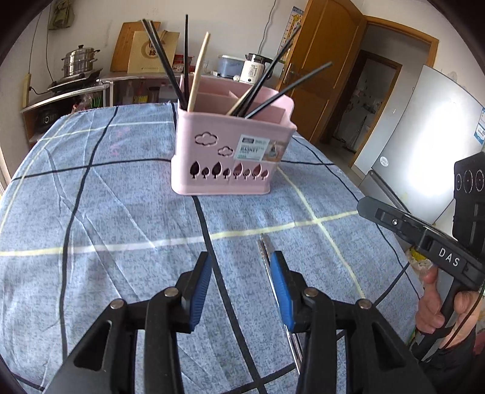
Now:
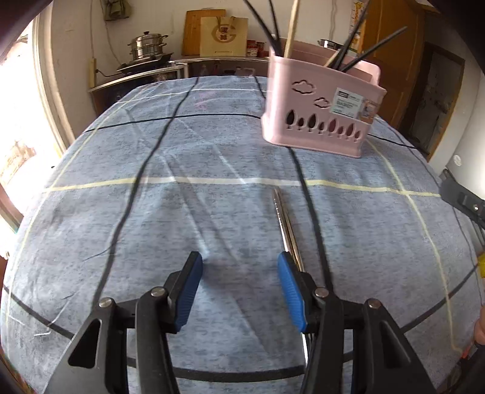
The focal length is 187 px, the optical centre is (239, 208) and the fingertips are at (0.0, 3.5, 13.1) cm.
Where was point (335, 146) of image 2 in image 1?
[242, 187]
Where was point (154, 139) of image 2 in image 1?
[73, 197]
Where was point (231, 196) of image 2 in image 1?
[143, 261]
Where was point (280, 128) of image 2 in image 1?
[185, 180]
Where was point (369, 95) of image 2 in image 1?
[276, 136]
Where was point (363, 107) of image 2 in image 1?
[270, 148]
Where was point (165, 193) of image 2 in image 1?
[89, 264]
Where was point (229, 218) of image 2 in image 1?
[144, 283]
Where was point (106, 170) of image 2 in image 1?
[37, 235]
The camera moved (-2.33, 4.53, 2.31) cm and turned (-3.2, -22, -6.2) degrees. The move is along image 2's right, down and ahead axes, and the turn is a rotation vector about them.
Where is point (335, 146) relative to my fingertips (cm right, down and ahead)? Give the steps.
In image 1: (242, 187)
Lens distortion: too large to triangulate
Depth ≈ 21.5 cm
Right of the camera ≈ 12.7 cm
Down from the camera ≈ -8.3 cm
Offset = (right, down, depth) - fingertips = (12.7, -8.3, 21.5) - (0.0, 3.5, 13.1) = (12.7, -11.8, 8.4) cm
Would closing now pinch that exact spot? no
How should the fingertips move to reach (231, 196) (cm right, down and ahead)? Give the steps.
In image 1: (143, 261)
Lens distortion: too large to triangulate
Depth ≈ 15.8 cm
Right of the camera = (x - centre x) × depth / focal length = (231 - 239) × 15.8 / 187 = -0.7 cm
Down from the camera = (y - centre y) × depth / focal length = (196 - 208) × 15.8 / 187 = -1.0 cm
Offset = (right, down, depth) - fingertips = (-0.7, -1.0, 15.8) - (0.0, 3.5, 13.1) = (-0.7, -4.5, 2.7) cm
Would closing now pinch that exact spot? no
